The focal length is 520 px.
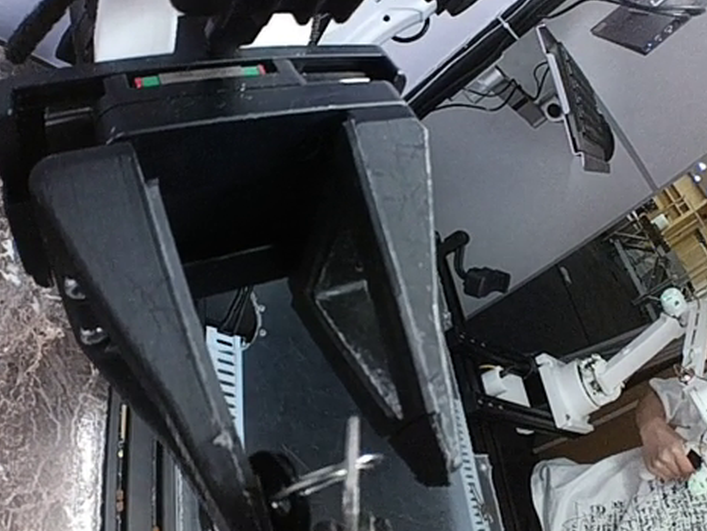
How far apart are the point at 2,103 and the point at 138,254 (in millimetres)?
48

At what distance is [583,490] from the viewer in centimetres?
83.0

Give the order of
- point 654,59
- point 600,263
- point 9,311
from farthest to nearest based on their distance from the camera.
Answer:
1. point 600,263
2. point 654,59
3. point 9,311

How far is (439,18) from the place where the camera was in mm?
612

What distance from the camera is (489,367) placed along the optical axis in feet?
2.746

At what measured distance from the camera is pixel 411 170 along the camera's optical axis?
0.374 feet

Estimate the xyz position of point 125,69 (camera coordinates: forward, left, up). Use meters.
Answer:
(0.100, 0.049, 0.043)

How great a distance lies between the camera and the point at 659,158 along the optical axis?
115.8 centimetres

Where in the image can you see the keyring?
(323, 477)

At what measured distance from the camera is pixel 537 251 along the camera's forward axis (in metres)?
1.339

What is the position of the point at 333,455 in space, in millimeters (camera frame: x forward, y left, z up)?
(504, 20, -193)

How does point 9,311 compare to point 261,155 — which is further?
point 9,311

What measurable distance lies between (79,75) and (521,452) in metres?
0.867

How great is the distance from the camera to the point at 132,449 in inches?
14.22

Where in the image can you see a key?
(351, 509)

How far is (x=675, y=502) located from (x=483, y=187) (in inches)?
29.31

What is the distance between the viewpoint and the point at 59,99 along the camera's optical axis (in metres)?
0.095

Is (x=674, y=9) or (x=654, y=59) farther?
(x=654, y=59)

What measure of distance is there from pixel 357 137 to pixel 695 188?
23.973 feet
